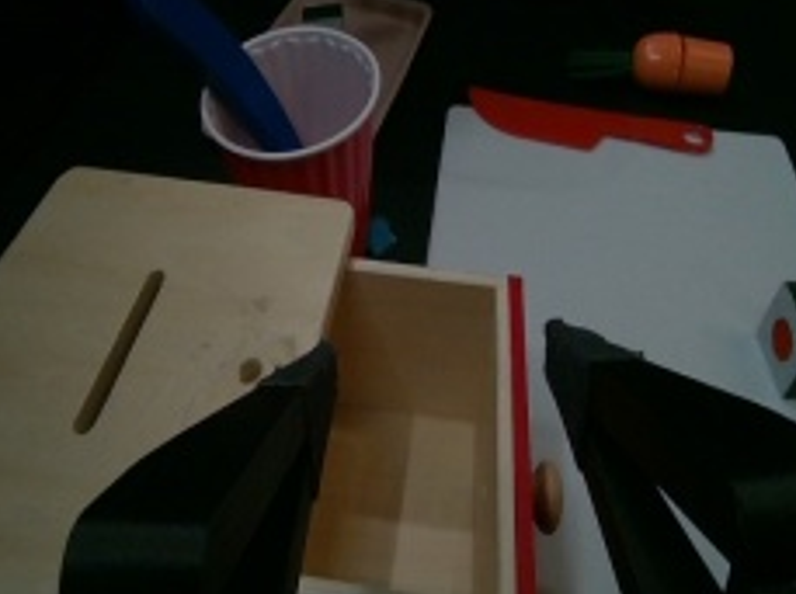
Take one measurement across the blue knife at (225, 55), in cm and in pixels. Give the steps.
Actual size ≈ 2.6 cm
Edges: (204, 75), (240, 42)
Size in the image = √((240 − 204)² + (75 − 42)²) = 49 px
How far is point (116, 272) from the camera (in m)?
0.21
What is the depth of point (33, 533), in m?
0.16
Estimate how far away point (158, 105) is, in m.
0.45
